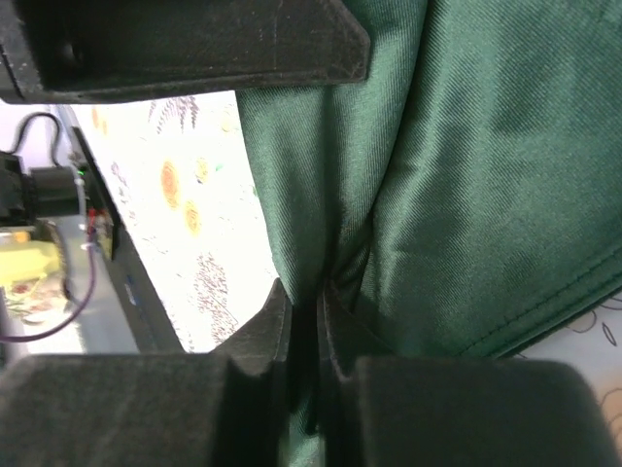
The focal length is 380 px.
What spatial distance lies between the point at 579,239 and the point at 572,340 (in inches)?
1.08

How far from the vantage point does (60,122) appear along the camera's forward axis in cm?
53.8

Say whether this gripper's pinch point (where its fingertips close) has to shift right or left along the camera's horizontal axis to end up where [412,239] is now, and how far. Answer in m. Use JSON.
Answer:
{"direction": "right", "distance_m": 0.031}

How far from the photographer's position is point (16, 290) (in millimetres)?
790

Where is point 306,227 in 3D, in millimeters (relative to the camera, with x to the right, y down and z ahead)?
(-1, -3, 120)

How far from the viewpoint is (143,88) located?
90 mm

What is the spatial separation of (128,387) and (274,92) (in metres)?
0.10

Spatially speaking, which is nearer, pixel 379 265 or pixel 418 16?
pixel 418 16

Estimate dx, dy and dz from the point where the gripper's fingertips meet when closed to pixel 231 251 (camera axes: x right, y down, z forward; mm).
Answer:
(-45, -11, 75)

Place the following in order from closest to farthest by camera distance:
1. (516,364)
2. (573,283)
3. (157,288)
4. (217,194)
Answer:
(516,364)
(573,283)
(217,194)
(157,288)

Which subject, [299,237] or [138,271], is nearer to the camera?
[299,237]

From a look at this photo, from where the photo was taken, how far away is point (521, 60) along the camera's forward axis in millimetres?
86

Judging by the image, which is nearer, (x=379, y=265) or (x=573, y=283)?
(x=573, y=283)

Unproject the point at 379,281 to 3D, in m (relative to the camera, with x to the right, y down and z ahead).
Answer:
(0.022, 0.014, 0.125)

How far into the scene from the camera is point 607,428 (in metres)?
0.03

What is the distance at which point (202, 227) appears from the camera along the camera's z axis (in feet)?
0.82

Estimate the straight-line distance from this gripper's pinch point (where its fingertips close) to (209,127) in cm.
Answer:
12.4

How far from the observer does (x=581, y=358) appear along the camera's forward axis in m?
0.10

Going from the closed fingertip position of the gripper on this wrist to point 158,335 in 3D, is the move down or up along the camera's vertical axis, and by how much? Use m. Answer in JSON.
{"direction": "down", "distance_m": 0.073}

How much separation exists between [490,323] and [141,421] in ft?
0.32

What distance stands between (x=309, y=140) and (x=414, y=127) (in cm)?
3.1

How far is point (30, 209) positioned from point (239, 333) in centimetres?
45.4

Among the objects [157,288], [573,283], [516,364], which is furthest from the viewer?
[157,288]

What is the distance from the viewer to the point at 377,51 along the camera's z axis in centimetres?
10.6

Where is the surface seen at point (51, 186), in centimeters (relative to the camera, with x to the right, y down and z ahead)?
(-29.9, -5.9, 43.5)

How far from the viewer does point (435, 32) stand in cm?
9.9

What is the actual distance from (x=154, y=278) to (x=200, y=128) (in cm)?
17.2
